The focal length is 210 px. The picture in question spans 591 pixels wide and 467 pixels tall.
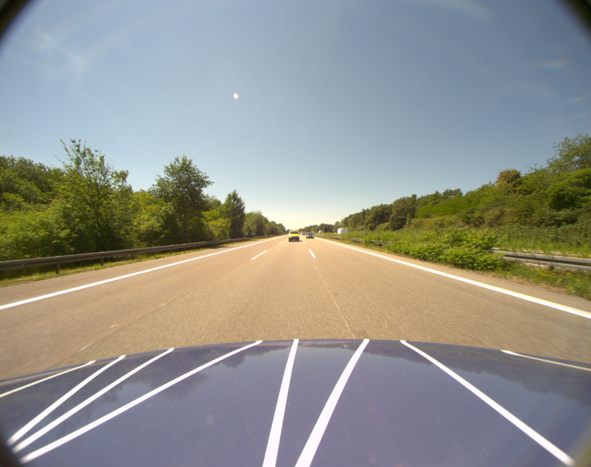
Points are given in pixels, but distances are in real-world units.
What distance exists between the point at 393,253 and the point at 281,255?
7.78m

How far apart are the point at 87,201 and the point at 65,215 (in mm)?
1957

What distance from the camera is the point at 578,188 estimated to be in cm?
2324

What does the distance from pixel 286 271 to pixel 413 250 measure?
25.5 ft

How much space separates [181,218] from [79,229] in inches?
541

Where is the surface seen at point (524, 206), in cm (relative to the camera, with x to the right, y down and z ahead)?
(3168, -401, 2884)

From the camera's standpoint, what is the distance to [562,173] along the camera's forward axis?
2516cm

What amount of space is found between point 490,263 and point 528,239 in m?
29.2

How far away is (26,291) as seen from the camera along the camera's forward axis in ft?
21.7

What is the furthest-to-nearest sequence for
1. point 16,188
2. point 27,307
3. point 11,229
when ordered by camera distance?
1. point 16,188
2. point 11,229
3. point 27,307

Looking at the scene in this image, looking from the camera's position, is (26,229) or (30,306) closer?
(30,306)

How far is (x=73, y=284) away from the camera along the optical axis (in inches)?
293

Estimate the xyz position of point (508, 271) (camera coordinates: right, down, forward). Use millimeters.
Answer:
(7318, 1210, 7162)

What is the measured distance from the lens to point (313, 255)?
14.2 metres

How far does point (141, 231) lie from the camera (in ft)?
63.7

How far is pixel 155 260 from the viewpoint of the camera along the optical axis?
1370cm

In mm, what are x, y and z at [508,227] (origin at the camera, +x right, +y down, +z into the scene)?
(30290, -1227, 29673)

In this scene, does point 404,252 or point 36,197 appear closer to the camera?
point 404,252

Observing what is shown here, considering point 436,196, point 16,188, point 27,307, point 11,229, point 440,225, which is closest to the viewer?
point 27,307

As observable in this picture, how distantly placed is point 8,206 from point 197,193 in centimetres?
1505

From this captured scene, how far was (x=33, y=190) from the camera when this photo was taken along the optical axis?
21779 millimetres

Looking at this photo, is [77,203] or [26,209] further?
[26,209]

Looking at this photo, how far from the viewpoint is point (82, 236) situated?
12.9 metres
